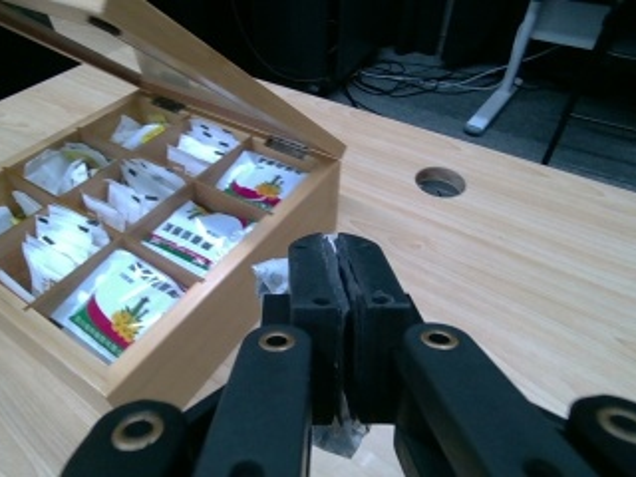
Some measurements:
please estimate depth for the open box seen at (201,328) About 25.3 cm.
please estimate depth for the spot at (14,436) About 25.5 cm.
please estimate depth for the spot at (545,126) About 178.6 cm.
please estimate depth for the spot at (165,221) About 29.9 cm.
